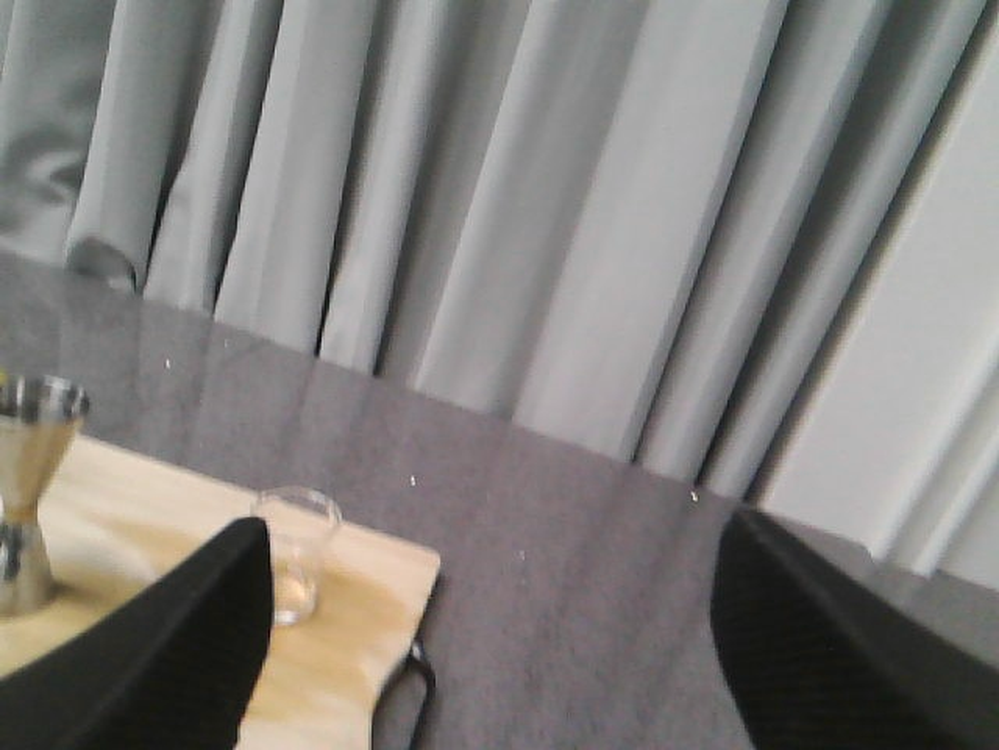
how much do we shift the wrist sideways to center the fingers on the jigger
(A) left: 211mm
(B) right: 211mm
A
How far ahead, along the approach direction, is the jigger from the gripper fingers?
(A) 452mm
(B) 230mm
B
